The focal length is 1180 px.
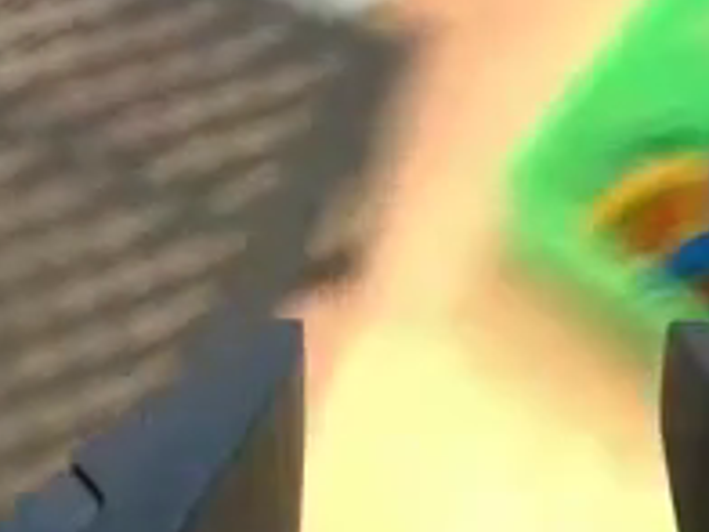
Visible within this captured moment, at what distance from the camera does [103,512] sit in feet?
0.228

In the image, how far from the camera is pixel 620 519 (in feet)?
1.276

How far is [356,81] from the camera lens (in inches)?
17.06

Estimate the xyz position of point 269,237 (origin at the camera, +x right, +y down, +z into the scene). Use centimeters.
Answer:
(-2.9, -1.0, 39.8)

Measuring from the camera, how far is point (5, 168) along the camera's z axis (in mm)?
359

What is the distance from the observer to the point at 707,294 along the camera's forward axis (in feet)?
1.273

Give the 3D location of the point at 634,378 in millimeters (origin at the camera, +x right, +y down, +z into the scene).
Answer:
(97, 38, 407)

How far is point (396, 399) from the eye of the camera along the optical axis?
397 millimetres

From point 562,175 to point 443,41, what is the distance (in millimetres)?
77

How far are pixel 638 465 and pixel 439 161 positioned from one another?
0.128 metres

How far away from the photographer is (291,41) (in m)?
0.426

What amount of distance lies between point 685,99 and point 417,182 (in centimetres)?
11.0

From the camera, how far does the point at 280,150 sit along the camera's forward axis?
0.412 meters

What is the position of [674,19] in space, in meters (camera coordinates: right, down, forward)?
(0.119, -0.091, 0.427)

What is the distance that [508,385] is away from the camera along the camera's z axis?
1.322 feet

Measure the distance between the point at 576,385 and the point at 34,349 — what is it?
183 mm

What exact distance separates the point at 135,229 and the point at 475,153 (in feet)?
0.447

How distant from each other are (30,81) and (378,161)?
125 mm
